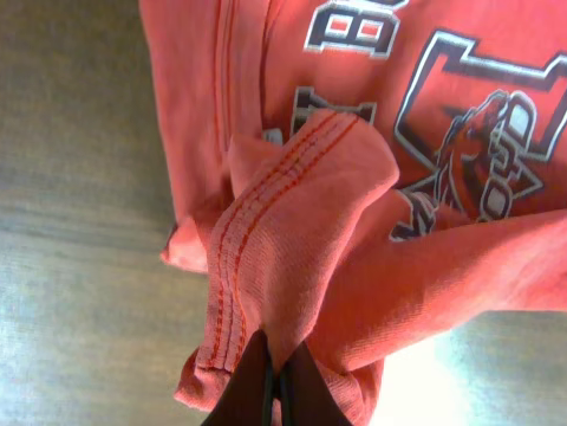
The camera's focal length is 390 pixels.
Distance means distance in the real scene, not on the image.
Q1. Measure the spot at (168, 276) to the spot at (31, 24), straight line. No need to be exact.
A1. 14 cm

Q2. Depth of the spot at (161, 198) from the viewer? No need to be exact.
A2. 20 cm

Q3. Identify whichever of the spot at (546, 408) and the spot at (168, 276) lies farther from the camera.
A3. the spot at (546, 408)

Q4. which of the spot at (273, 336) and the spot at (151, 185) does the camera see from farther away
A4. the spot at (151, 185)

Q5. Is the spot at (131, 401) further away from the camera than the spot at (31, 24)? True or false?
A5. true

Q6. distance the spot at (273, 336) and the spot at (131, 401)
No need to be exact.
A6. 20 cm

